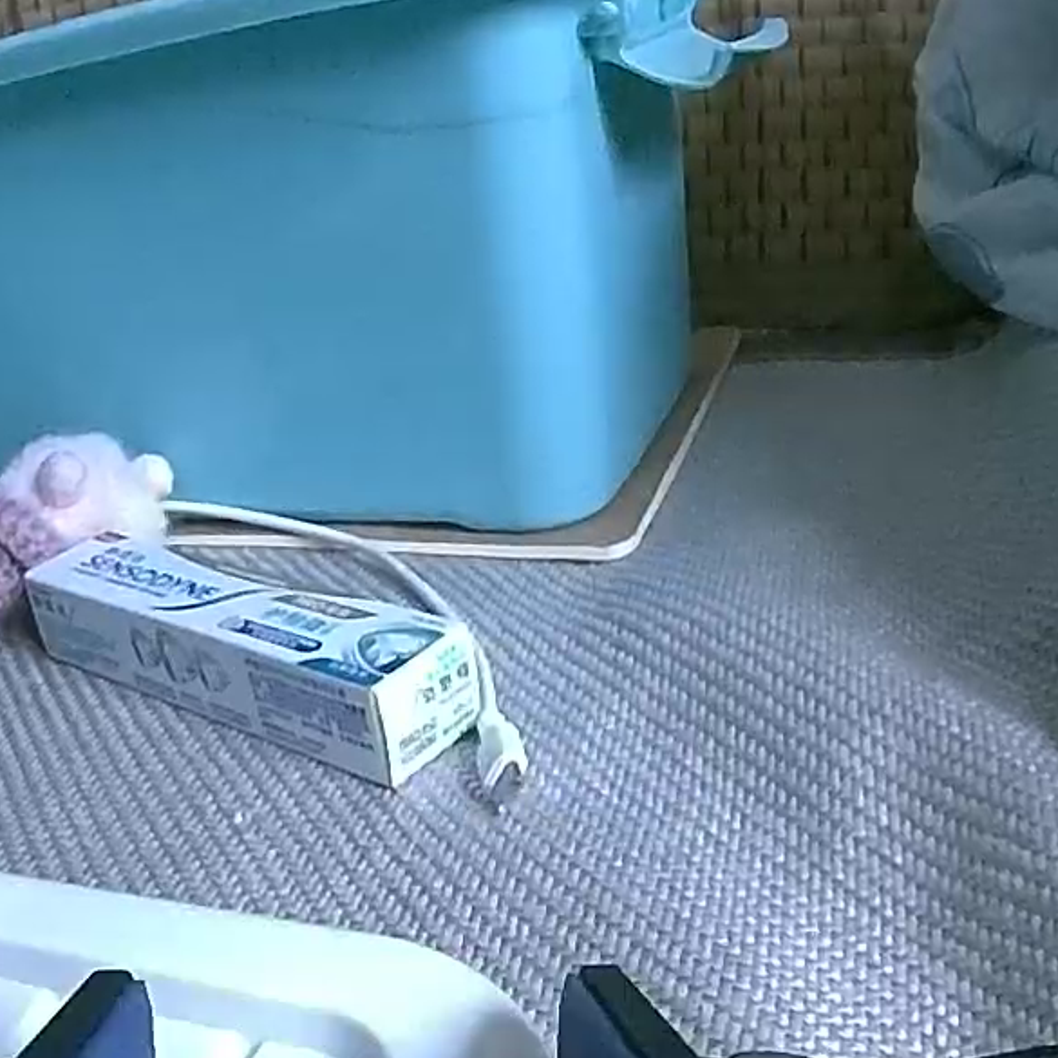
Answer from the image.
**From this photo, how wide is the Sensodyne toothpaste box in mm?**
About 31 mm.

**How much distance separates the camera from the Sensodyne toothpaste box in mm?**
Roughly 256 mm.

